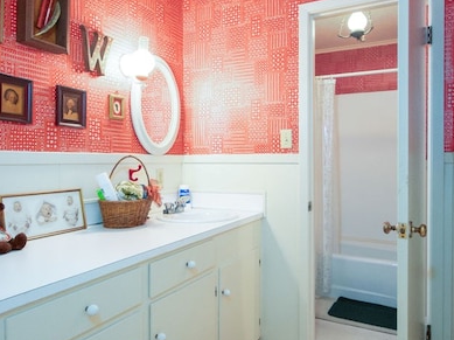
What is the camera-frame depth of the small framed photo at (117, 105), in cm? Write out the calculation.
Edges: (116, 94), (116, 120)
Actual span parallel to the image plane: about 13.6 cm
Span in pixels = 120 - 94 = 26 px
Focal length: about 370 px
Depth = focal length * actual span / span in pixels = 370 * 13.6 / 26 = 193.5 cm
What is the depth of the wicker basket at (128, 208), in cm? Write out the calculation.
Edges: (125, 155), (125, 228)
Actual span parallel to the image plane: about 33.5 cm
Span in pixels = 228 - 155 = 73 px
Depth = focal length * actual span / span in pixels = 370 * 33.5 / 73 = 169.8 cm
